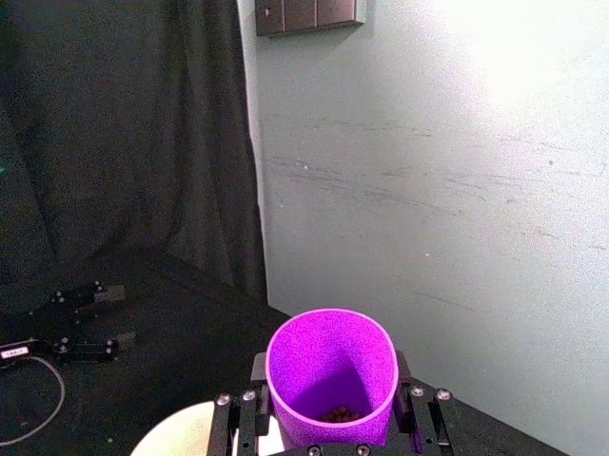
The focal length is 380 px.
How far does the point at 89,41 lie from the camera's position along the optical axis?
2.412 feet

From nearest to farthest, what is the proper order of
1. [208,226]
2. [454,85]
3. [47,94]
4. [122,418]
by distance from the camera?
1. [122,418]
2. [454,85]
3. [47,94]
4. [208,226]

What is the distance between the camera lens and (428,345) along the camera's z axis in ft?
2.630

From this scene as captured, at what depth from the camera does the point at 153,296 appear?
26.85 inches

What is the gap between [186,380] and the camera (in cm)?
49.4

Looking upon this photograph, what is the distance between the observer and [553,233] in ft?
1.938

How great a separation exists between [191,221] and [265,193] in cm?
20.8

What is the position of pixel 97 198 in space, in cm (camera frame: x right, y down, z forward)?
(-45.6, -6.7, 82.3)

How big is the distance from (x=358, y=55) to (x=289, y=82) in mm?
189

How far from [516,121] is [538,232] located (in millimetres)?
183

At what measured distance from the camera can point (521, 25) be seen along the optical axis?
54.7 cm

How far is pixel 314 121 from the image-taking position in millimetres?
842

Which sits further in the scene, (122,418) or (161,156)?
(161,156)

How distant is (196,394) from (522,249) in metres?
0.557

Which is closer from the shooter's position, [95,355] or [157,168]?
[95,355]

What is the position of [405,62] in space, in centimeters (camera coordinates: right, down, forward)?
(18.4, -30.1, 67.3)

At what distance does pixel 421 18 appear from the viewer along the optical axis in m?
0.636
